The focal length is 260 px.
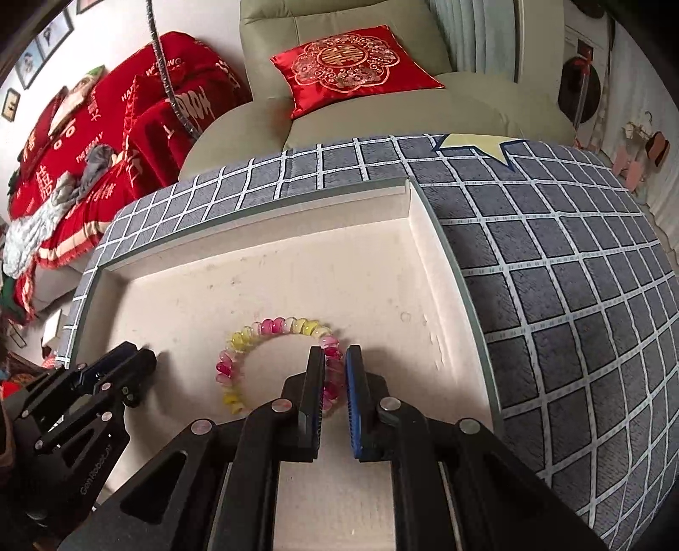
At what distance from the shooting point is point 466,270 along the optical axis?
14.5 cm

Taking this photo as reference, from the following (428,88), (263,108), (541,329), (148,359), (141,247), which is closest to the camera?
(541,329)

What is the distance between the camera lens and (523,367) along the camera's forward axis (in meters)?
0.109

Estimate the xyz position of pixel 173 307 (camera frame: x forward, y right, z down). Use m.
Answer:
(0.171, -0.120, 0.014)

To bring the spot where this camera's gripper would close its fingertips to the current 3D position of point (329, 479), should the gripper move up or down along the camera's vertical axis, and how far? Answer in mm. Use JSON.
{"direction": "down", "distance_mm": 54}

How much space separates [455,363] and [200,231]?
181 millimetres

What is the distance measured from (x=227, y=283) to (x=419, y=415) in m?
0.148

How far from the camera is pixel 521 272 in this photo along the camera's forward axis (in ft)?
0.446

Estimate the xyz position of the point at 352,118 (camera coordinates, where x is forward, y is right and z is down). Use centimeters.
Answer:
(47.2, 4.3, -36.8)

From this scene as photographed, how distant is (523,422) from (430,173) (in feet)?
0.645

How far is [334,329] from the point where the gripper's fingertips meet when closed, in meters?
0.019

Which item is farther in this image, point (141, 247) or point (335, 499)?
point (141, 247)

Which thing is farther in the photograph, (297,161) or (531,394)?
(297,161)

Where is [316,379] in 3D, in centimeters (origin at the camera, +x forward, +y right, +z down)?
(8.9, -0.6, 3.2)

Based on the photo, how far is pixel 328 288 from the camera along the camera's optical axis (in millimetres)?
155

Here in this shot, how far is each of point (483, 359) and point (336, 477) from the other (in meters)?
0.085

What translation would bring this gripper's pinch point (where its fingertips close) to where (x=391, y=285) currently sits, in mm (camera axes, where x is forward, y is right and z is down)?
(19, 33, -39)

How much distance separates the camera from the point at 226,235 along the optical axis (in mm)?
171

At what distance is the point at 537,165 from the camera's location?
0.601ft

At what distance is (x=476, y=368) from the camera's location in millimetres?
96

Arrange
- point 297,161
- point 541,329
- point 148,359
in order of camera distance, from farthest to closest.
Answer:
point 297,161 > point 148,359 > point 541,329

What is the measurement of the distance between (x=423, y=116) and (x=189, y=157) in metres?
0.512

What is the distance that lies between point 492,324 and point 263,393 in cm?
13.0

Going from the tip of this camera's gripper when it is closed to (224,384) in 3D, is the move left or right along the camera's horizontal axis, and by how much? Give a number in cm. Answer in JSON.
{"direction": "left", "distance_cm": 6.1}

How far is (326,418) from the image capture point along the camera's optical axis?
0.115m

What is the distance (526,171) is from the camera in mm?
181
